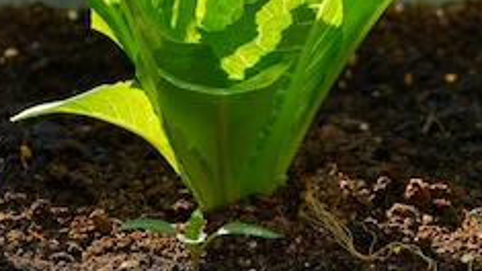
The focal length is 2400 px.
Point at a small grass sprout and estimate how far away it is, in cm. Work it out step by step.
Location: (195, 237)
Endpoints: (122, 228), (279, 237)
Apparent size = √((279 − 122)² + (237 − 228)²) = 157 px
True size ≈ 4.0 cm
Depth = focal length × true size ÷ apparent size = 2400 × 4.0 ÷ 157 = 61.1 cm
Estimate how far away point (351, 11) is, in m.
0.65
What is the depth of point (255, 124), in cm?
66.5
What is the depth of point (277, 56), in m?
0.65
